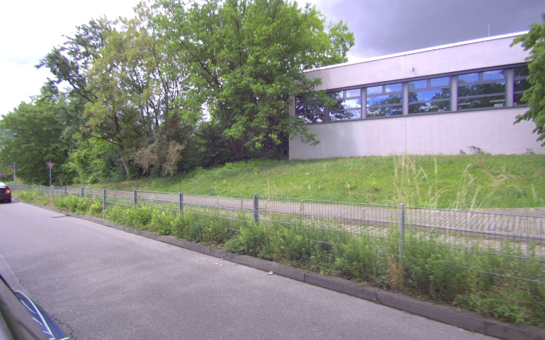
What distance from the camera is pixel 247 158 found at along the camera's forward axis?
86.7 ft

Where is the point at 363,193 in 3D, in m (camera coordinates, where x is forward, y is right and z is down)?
(12.15, 3.81, 0.95)

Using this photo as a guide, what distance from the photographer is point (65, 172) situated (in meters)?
36.6

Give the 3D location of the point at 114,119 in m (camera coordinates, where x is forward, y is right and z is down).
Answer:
(28.00, -15.34, -4.73)

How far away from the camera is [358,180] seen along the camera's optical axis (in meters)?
13.4

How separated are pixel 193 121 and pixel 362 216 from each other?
96.1ft

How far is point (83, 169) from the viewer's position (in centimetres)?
3239

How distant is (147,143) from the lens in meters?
23.3

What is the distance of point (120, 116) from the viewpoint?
27.1 m

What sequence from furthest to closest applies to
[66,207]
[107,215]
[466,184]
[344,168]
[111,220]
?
[344,168], [66,207], [466,184], [107,215], [111,220]

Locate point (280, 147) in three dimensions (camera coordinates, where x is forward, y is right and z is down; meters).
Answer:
(36.30, 0.98, -2.70)

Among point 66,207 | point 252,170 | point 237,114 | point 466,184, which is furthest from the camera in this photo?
point 237,114

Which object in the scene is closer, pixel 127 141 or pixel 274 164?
pixel 274 164

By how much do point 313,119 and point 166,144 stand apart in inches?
589

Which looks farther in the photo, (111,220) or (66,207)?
(66,207)

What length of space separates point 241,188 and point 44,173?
3354 cm

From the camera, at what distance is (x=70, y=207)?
11499 mm

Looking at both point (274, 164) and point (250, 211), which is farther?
point (274, 164)

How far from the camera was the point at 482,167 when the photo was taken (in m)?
12.3

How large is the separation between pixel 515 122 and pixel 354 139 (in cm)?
1002

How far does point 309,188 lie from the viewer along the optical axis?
14053 mm

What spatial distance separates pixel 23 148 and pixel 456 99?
4338cm

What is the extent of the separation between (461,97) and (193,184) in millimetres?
19320
